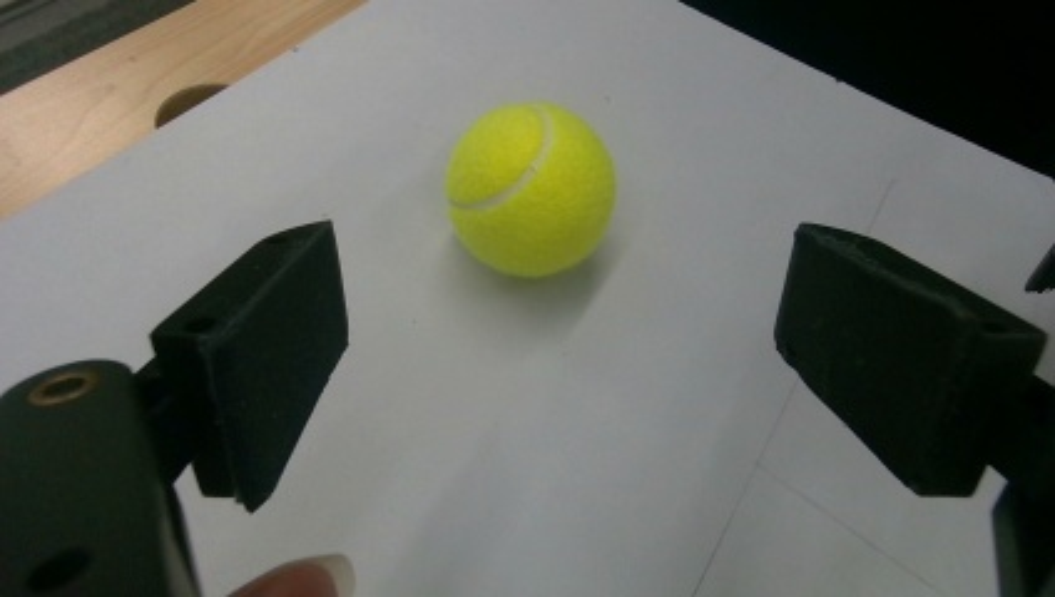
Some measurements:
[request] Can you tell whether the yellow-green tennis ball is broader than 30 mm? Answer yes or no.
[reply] yes
